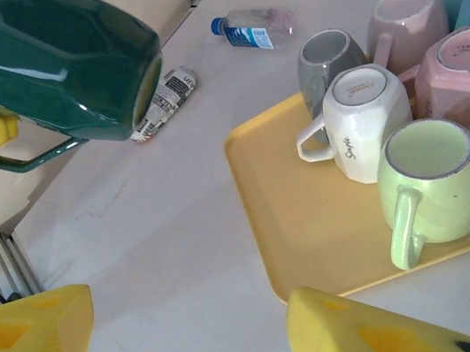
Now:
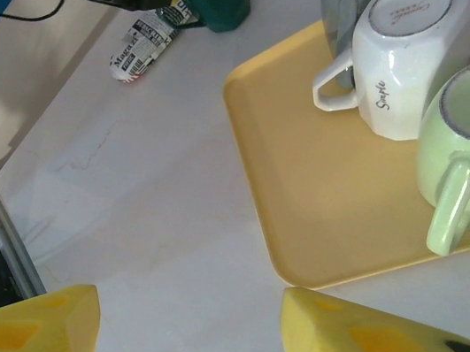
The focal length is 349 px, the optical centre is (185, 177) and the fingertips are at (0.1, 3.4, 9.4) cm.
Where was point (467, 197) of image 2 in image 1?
[412, 219]
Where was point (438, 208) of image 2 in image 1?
[395, 230]
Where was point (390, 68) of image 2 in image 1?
[352, 128]
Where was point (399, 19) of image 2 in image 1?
[353, 93]
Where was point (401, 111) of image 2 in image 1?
[364, 160]
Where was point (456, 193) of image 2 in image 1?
[405, 217]
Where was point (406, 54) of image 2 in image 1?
[361, 118]
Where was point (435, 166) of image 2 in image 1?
[389, 199]
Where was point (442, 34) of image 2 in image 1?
[382, 104]
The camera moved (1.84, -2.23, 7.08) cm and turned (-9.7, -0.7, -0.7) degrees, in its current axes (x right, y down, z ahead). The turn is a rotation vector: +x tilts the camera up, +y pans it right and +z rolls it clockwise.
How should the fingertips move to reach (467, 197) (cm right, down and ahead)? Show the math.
In image 1: (412, 219)
Lens distortion: small
Corrected for the turn = (412, 219) rotated by (9.7, 0.7, 0.7) degrees = (416, 163)
Shift in x = 416 − 467 = -51 px
Pixels from centre = 416 − 185 = 231 px
Depth = (focal length × move right − pixels from centre × move ahead) / shift = (349 × 1.84 − 231 × 7.08) / (-51) = (642.16 − 1635.48) / (-51) = -993.32 / (-51) = 19.5 cm
Right of the camera ≈ 16.0 cm
Down from the camera ≈ 1.1 cm
From the fingertips = (right, down, depth) − fingertips = (16.0, 1.1, 19.5) − (0.1, 3.4, 9.4) = (15.9, -2.3, 10.1) cm
Between the fingers? no
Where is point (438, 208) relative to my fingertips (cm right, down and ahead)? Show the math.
In image 1: (395, 230)
Lens distortion: small
Corrected for the turn = (395, 230) rotated by (9.7, 0.7, 0.7) degrees = (398, 173)
Shift in x = 398 − 438 = -40 px
Pixels from centre = 398 − 185 = 213 px
Depth = (focal length × move right − pixels from centre × move ahead) / shift = (349 × 1.84 − 213 × 7.08) / (-40) = (642.16 − 1508.04) / (-40) = -865.88 / (-40) = 21.6 cm
Right of the camera ≈ 15.9 cm
Down from the camera ≈ 1.9 cm
From the fingertips = (right, down, depth) − fingertips = (15.9, 1.9, 21.6) − (0.1, 3.4, 9.4) = (15.8, -1.5, 12.2) cm
Between the fingers? no
